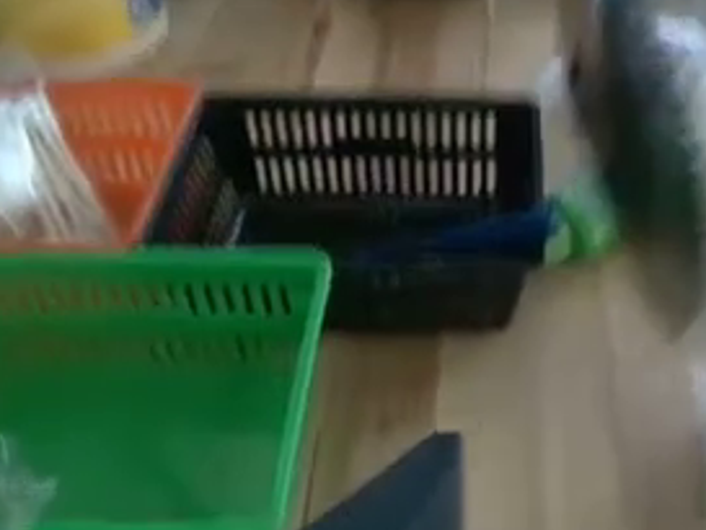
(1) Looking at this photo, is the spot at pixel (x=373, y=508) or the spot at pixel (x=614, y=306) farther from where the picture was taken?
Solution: The spot at pixel (x=614, y=306).
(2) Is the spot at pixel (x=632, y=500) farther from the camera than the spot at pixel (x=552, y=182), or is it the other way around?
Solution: The spot at pixel (x=552, y=182).
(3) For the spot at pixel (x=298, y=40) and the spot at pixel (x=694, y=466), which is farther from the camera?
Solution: The spot at pixel (x=298, y=40).
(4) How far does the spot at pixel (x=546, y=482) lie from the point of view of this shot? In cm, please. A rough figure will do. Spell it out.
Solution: Thirty centimetres.
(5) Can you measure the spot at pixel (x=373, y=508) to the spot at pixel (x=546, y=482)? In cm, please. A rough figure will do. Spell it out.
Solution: Twenty-four centimetres.
